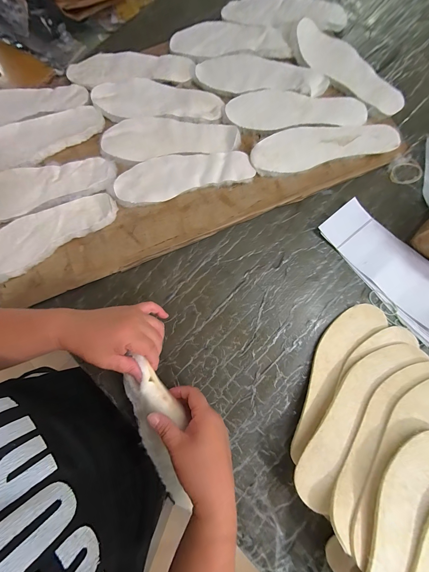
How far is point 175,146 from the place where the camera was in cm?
48.7

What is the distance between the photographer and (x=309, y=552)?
33.9 centimetres

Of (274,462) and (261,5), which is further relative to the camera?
(261,5)

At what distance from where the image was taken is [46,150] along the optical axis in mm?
492

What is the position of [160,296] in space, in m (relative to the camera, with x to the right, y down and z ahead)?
(-0.100, 0.019, 0.446)

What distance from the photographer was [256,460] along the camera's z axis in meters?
0.37

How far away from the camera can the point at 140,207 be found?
0.47 meters

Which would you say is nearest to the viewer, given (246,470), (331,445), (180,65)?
(331,445)

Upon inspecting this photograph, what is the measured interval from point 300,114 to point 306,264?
0.30m

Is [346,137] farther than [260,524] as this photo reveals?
Yes

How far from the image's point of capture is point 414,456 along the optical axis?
30.1cm

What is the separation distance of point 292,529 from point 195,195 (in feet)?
1.83

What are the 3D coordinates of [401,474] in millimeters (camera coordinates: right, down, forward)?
(227, 229, 295)

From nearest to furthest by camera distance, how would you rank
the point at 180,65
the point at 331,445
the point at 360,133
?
the point at 331,445
the point at 360,133
the point at 180,65

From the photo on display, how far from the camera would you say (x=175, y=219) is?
18.41 inches

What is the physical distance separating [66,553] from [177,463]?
0.11m

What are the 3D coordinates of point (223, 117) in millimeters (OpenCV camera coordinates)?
(19, -339, 490)

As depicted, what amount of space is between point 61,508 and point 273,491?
0.963ft

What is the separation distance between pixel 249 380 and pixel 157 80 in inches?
24.76

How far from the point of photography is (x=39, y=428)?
22.2 centimetres

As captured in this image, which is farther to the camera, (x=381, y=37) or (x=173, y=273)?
(x=381, y=37)

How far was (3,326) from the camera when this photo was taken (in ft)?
0.97

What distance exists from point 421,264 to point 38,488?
1.902 ft
